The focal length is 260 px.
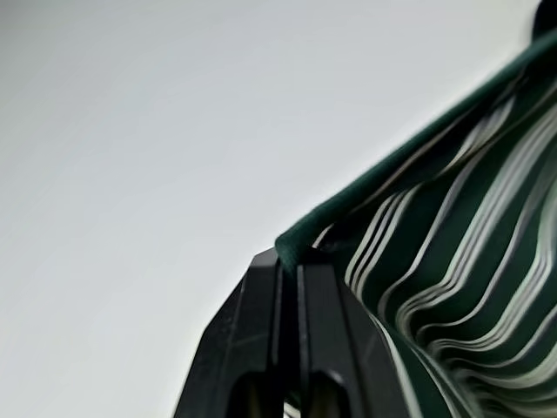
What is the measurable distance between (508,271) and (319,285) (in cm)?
19.3

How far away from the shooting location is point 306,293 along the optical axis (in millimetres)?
66

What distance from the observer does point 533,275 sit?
0.186 meters

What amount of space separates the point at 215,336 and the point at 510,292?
0.717 ft

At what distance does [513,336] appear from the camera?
0.610 feet

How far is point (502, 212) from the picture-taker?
0.184 meters

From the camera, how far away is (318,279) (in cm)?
7.0

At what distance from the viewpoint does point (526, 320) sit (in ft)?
0.604

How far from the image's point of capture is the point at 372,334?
61mm

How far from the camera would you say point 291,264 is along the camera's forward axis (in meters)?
0.078

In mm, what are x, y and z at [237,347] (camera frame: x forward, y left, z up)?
(59, 10, -27)

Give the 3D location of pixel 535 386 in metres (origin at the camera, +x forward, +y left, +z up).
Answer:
(0.185, -0.181, -0.115)

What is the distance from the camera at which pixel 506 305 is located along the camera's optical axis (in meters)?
0.187

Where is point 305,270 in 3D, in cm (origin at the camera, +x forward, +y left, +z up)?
(7.4, -0.6, -1.3)
